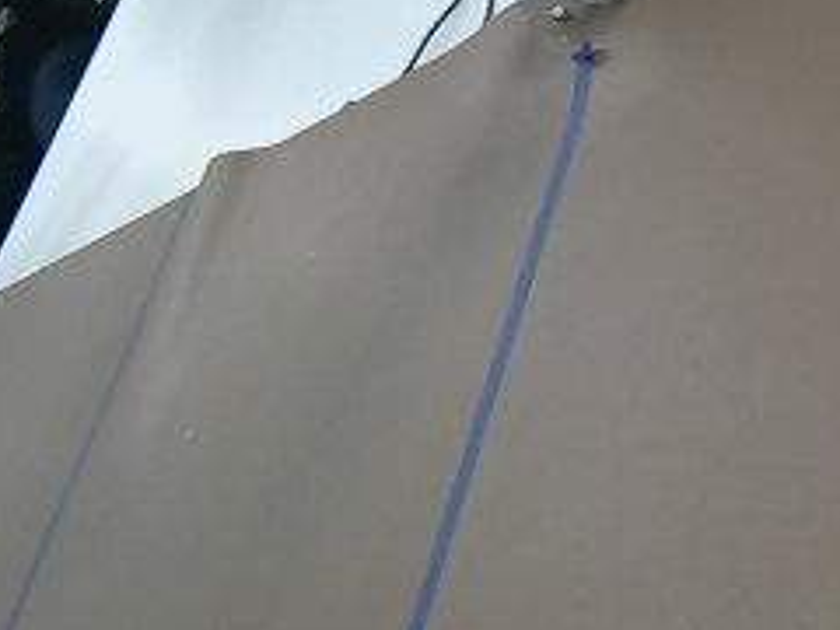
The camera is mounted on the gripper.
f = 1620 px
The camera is 0.297 m above the tabletop.
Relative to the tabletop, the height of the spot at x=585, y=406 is 0.000 m.
